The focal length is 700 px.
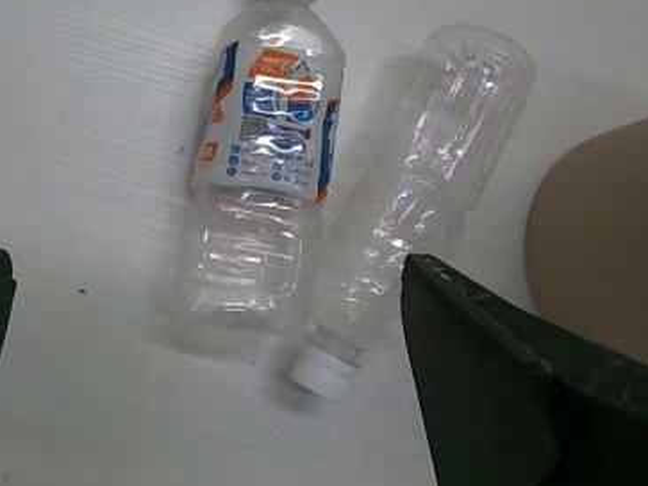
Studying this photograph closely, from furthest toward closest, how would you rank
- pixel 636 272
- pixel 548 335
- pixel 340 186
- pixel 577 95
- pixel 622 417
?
pixel 577 95
pixel 340 186
pixel 636 272
pixel 548 335
pixel 622 417

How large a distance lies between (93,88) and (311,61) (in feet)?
0.403

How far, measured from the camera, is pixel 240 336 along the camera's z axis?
1.276ft

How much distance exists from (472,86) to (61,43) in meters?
0.221

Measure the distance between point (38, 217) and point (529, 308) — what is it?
292 millimetres

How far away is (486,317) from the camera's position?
0.362ft

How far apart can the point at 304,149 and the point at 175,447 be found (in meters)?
0.174

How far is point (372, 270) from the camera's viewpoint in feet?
1.193

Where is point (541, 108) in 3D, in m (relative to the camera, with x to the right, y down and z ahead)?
(0.134, -0.084, 0.450)

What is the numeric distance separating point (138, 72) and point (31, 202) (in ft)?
0.302

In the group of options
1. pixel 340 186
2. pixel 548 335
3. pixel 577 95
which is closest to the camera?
pixel 548 335

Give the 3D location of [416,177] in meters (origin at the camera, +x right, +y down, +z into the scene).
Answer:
(0.046, -0.034, 0.366)

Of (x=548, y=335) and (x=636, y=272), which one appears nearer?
(x=548, y=335)

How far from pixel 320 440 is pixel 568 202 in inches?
7.53

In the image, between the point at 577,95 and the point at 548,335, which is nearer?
the point at 548,335

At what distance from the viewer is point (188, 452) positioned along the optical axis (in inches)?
14.88

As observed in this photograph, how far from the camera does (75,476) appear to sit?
0.359 m

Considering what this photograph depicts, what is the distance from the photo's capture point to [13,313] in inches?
13.80

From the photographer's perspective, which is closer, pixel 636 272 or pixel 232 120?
pixel 232 120

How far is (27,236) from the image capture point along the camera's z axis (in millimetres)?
354

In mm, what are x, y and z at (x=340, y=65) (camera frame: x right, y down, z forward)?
(8, -89, 349)

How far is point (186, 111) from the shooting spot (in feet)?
1.250

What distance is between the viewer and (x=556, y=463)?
8.5cm
